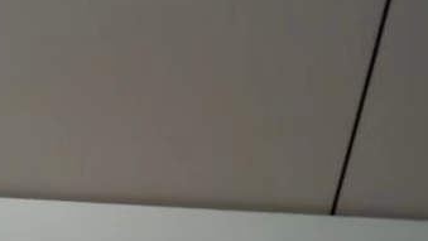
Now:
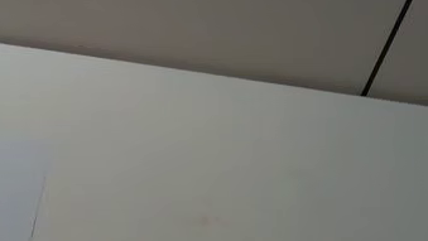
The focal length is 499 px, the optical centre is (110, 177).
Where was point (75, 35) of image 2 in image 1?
[57, 184]
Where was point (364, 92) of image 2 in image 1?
[332, 211]
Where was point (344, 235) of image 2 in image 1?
out of view
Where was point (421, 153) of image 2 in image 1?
out of view
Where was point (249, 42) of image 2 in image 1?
[218, 176]
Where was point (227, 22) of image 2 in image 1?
[196, 161]
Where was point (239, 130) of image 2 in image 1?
out of view
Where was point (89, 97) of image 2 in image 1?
out of view
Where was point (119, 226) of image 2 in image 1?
out of view
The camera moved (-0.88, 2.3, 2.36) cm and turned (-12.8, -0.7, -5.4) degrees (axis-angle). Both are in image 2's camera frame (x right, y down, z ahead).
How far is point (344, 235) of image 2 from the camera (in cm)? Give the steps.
Match in image 1: out of view, so can't triangulate
Estimated depth ≈ 32.0 cm
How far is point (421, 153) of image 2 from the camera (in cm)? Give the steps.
Match in image 1: out of view, so can't triangulate
Estimated depth ≈ 37.7 cm
